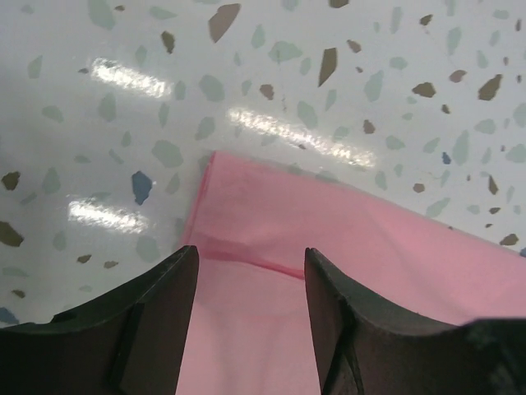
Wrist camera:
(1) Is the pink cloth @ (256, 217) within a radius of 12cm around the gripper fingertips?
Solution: Yes
